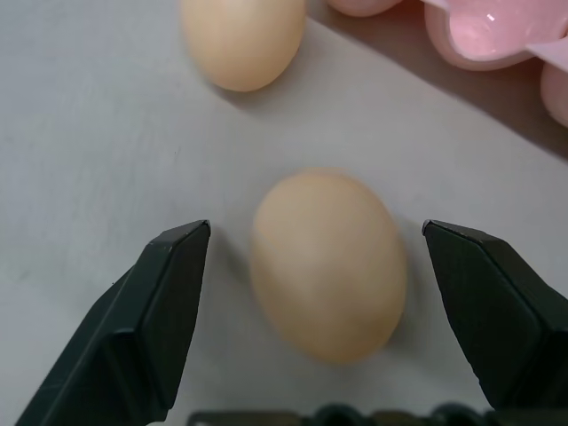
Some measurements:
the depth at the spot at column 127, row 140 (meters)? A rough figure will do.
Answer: 0.11 m
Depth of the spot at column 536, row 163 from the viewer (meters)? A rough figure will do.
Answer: 0.13 m
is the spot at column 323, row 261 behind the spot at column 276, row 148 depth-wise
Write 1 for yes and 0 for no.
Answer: 0
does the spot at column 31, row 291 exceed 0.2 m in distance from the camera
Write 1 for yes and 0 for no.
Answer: 0
